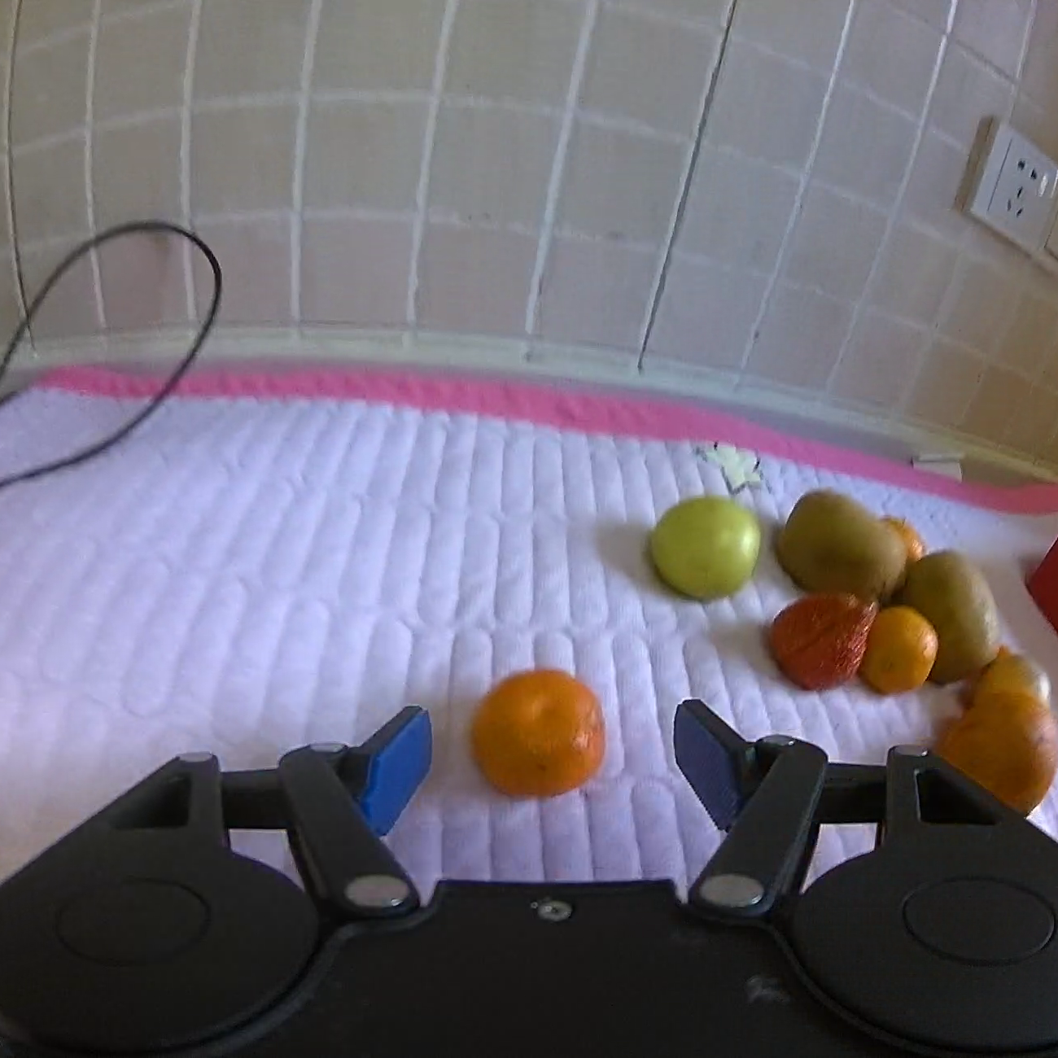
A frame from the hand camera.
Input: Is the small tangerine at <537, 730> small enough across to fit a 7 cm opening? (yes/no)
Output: Yes.
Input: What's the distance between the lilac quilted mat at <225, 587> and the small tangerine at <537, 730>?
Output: About 12.7 cm.
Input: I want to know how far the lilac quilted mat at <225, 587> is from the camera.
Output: About 20.1 cm.
